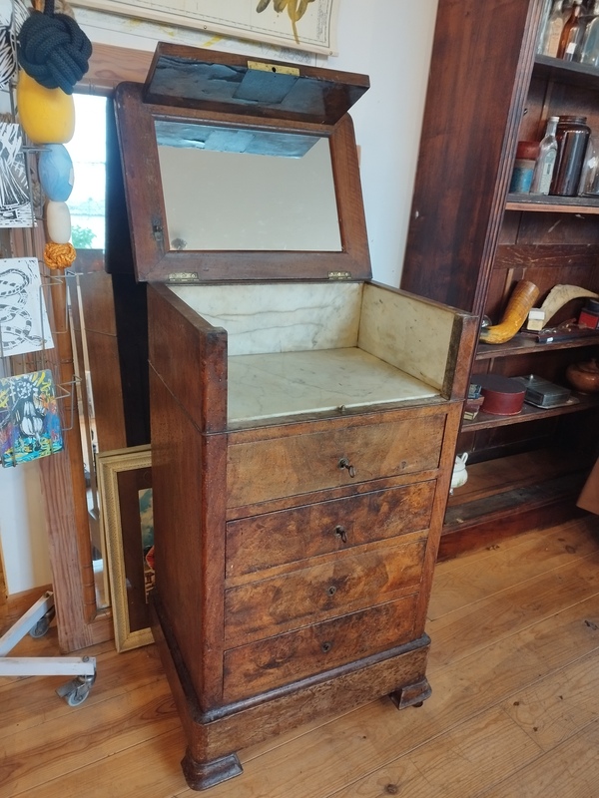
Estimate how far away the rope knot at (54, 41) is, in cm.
87.7
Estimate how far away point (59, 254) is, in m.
0.952
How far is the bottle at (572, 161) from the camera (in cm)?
171.3
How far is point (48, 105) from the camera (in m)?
0.854
